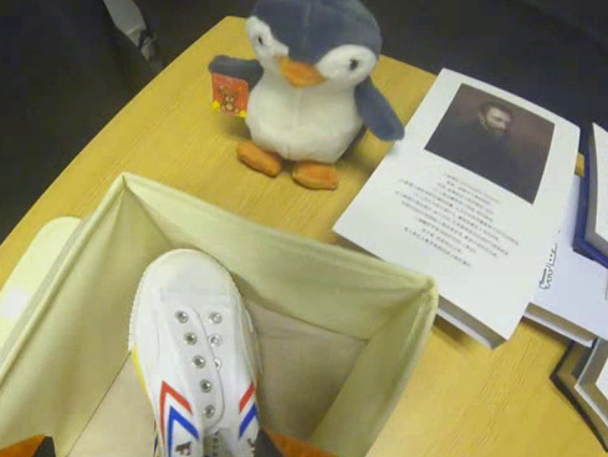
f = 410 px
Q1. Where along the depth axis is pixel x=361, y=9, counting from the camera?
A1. 24.4 centimeters.

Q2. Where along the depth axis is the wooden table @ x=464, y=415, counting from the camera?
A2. 30.0 centimeters.

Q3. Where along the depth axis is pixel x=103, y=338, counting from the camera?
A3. 25.3 centimeters.

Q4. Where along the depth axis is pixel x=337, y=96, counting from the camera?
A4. 31.7 centimeters.

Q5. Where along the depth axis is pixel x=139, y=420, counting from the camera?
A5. 27.3 centimeters.

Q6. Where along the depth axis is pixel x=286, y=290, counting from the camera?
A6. 26.9 centimeters.

